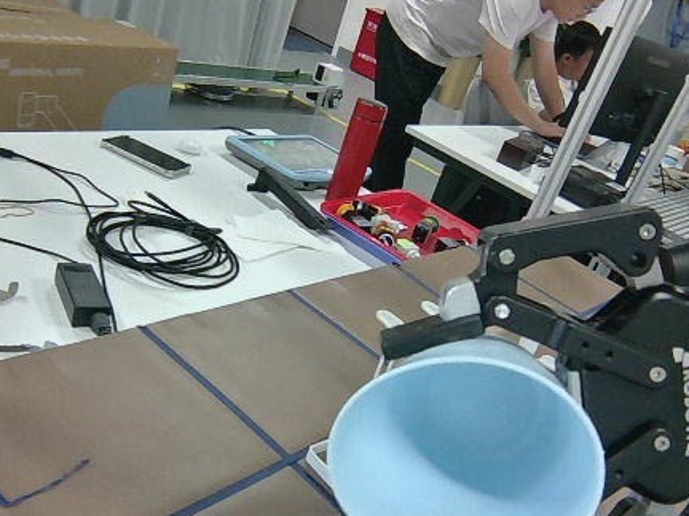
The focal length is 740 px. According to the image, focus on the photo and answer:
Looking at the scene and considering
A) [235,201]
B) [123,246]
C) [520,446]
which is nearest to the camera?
[520,446]

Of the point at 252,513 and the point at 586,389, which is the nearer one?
the point at 586,389

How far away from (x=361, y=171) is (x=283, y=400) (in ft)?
2.644

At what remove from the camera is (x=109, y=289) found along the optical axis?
0.991 m

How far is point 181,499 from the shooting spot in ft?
1.992

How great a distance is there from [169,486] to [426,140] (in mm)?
1815

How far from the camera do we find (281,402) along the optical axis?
76.7 centimetres

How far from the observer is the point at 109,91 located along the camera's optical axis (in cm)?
315.6

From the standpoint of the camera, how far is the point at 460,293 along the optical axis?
0.929 feet

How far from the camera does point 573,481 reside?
0.824ft

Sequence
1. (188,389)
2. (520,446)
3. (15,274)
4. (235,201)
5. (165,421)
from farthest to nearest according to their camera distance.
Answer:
(235,201) → (15,274) → (188,389) → (165,421) → (520,446)

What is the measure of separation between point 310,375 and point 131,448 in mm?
243

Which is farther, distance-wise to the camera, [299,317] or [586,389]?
[299,317]

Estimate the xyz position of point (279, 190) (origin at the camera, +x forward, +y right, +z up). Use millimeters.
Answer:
(1432, -125, 130)

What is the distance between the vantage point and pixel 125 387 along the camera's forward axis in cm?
70.9

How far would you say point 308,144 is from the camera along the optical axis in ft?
5.688

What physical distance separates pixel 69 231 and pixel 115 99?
2.279 metres

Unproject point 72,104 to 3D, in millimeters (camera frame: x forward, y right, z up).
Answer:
(3034, -1112, 629)

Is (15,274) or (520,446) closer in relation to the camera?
(520,446)

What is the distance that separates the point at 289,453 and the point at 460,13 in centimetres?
227.7

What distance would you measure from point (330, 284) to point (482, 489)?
2.524 feet

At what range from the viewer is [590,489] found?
0.792 feet

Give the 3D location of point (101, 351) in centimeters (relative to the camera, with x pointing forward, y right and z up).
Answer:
(74.7, -24.8, -9.5)
